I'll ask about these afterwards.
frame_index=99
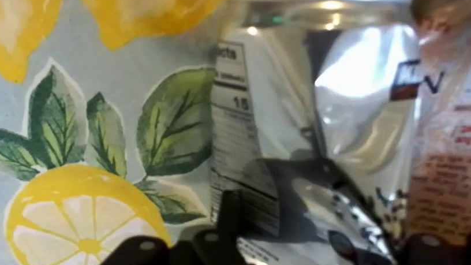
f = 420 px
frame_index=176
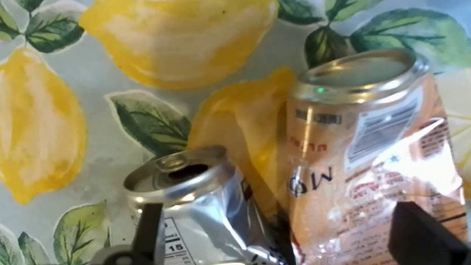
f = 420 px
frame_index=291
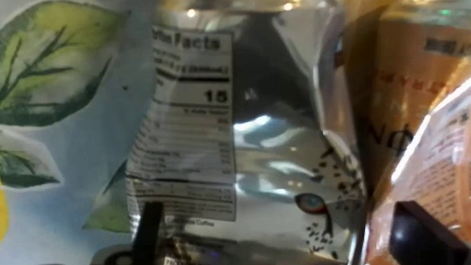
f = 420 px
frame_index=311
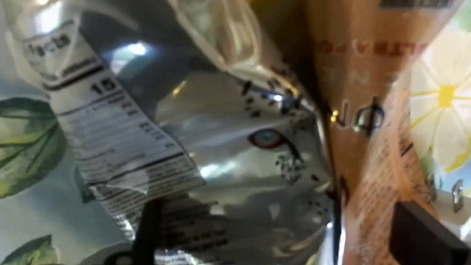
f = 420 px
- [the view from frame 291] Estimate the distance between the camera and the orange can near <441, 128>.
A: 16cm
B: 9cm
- A: 16cm
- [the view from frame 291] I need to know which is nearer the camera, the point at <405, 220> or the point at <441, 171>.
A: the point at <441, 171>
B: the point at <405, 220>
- B: the point at <405, 220>
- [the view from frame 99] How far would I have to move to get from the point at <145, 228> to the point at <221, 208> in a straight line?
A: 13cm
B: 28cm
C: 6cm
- C: 6cm
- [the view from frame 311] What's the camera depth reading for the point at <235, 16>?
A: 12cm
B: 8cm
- A: 12cm
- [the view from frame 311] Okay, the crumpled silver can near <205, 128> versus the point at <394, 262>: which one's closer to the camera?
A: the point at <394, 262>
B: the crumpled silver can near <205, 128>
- B: the crumpled silver can near <205, 128>
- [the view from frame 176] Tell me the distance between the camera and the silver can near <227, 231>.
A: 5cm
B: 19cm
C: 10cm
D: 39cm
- B: 19cm
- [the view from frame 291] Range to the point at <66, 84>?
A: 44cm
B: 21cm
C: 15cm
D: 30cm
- C: 15cm
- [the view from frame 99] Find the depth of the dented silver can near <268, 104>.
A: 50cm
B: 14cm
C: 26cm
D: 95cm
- B: 14cm
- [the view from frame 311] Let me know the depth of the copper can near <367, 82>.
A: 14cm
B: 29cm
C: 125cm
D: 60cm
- A: 14cm
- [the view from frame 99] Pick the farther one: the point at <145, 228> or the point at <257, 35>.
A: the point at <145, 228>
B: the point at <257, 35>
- A: the point at <145, 228>
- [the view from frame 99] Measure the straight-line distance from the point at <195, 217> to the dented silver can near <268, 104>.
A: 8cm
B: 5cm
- A: 8cm
